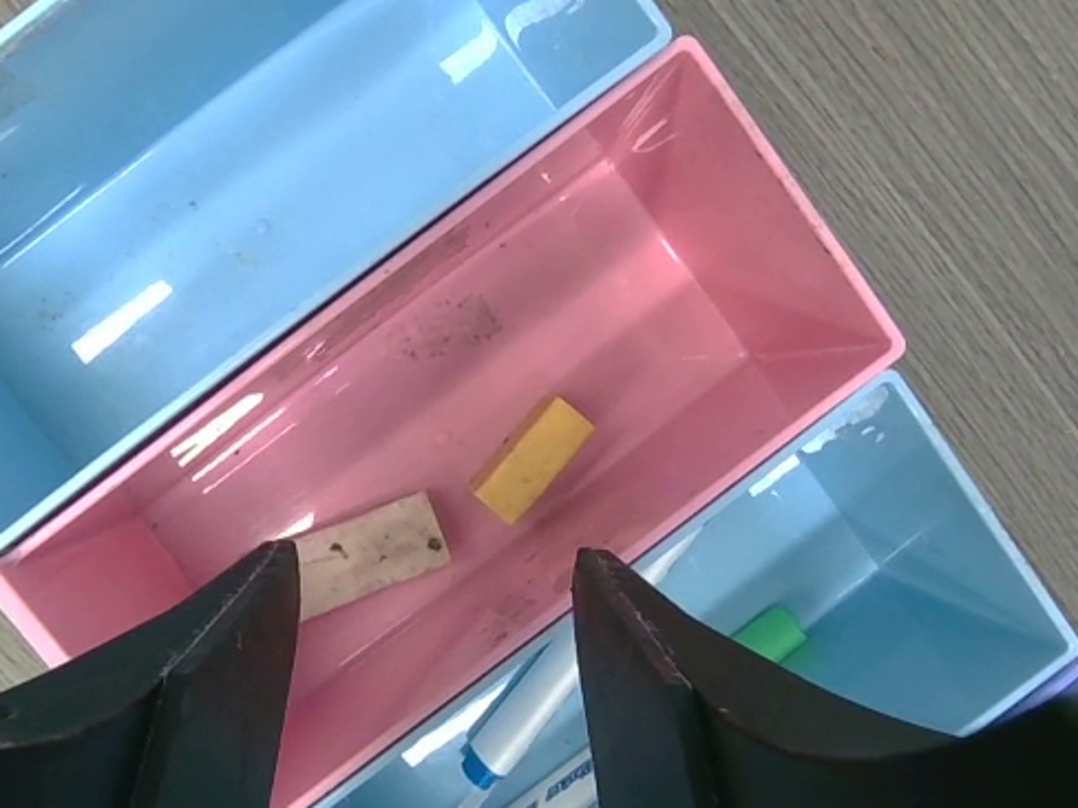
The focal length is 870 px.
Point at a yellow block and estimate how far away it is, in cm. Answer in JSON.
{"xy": [531, 460], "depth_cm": 21.1}
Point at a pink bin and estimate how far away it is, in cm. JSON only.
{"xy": [650, 274], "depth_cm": 23.0}
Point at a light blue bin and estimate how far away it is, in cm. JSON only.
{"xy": [228, 118], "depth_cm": 22.1}
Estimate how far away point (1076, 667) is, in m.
0.173
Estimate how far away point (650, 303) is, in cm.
23.1
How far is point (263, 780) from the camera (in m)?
0.122
